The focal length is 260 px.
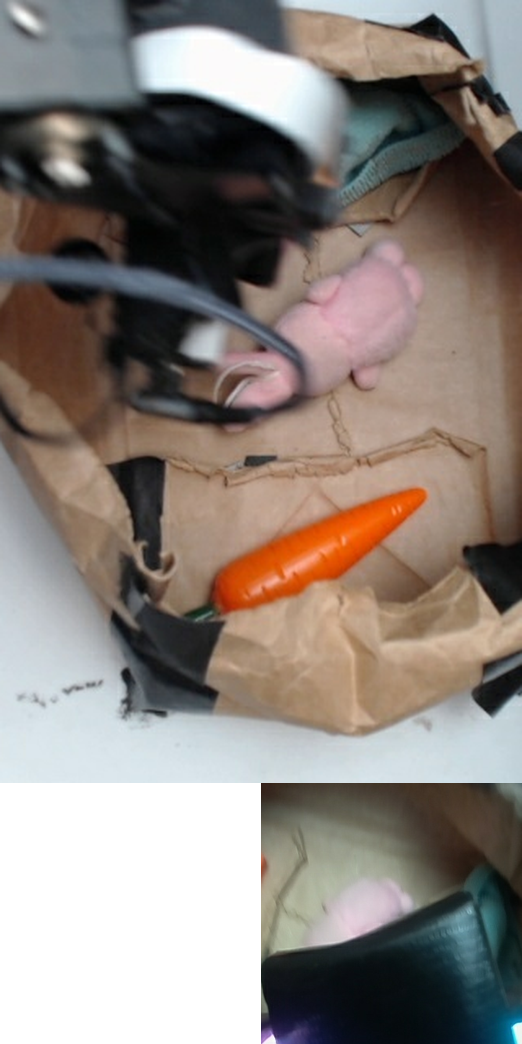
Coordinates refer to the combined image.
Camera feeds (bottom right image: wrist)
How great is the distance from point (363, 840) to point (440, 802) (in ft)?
0.19

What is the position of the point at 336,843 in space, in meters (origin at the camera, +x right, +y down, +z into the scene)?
(-0.039, -0.050, 0.188)

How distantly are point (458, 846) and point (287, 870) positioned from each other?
0.12 m

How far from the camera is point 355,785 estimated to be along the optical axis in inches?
7.11

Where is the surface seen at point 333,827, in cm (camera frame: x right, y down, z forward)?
(-4.2, -6.2, 19.0)

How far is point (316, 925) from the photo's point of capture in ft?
0.50

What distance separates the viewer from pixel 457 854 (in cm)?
19.7

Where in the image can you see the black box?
[387,1005]

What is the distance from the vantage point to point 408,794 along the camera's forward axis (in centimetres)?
18.0

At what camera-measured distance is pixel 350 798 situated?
7.38 inches

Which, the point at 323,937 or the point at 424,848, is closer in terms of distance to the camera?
the point at 323,937

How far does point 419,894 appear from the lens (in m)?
0.19

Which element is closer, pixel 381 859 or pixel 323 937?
pixel 323 937

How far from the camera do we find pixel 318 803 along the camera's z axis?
0.19 m

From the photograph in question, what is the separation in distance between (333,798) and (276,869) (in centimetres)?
6.4

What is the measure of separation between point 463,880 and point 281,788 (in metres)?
0.15

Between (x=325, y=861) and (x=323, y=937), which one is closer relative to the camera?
(x=323, y=937)

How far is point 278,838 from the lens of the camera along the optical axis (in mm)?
182
